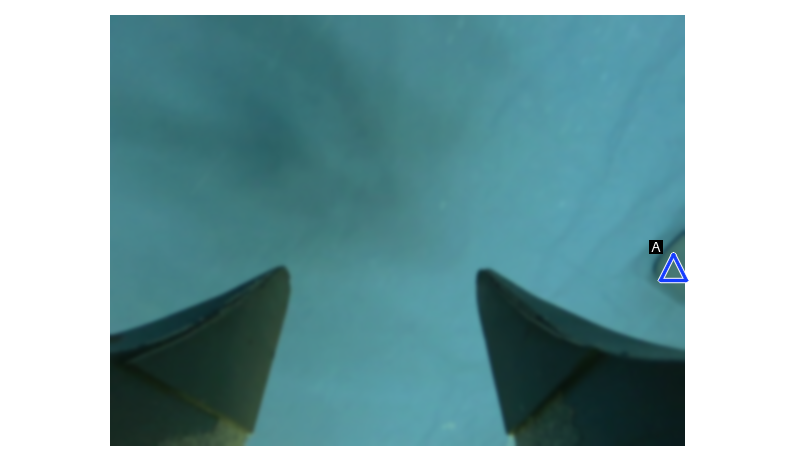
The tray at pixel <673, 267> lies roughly 31cm from the fingertips.
